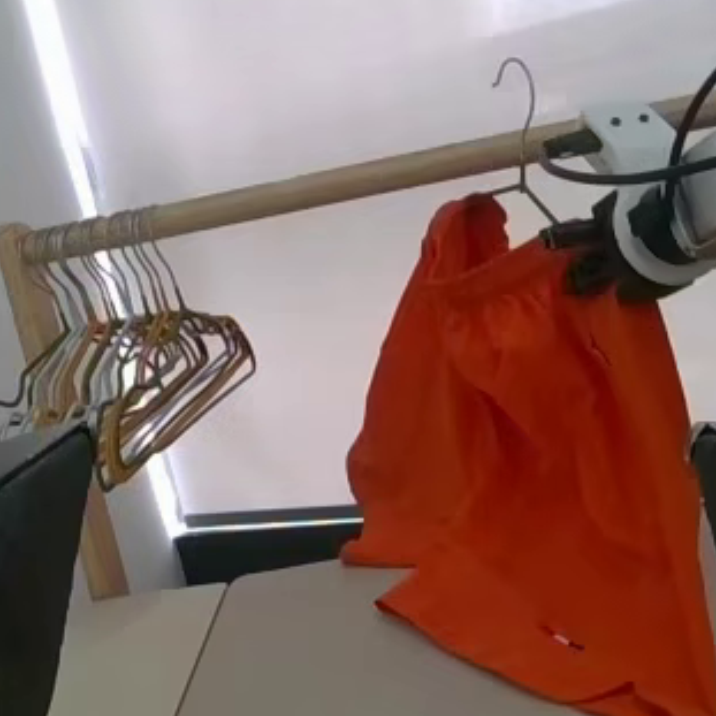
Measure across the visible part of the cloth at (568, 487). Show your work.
Physical span ≈ 24.2 cm
Opposite edges: (490, 668), (648, 305)
Span in the image = √((648 - 490)² + (668 - 305)²) = 396 px
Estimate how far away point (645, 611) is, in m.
0.550
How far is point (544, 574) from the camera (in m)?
0.614
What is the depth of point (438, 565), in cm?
66.4
